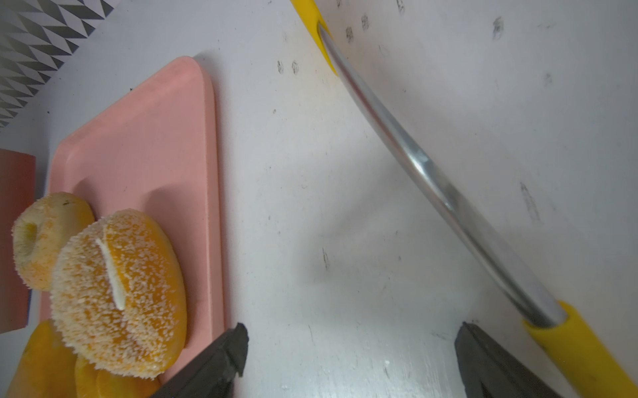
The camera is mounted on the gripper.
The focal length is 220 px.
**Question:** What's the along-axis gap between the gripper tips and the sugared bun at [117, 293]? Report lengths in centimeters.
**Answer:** 2.9 cm along the approach axis.

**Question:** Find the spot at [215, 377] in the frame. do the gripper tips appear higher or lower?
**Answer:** In the frame, the gripper tips appear higher than the spot at [215, 377].

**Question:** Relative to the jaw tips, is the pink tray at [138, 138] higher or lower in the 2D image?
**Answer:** The pink tray at [138, 138] is higher in the 2D image.

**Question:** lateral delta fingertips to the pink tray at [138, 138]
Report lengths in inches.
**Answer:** Just about 7.6 in left.

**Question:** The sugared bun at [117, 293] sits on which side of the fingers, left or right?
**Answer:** Left, as far as I can tell.

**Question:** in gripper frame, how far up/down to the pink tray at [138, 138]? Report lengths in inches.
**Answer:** It's 1.8 in up.

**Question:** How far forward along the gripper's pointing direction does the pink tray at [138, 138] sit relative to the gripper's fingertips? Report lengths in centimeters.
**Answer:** Something like 15.6 cm.

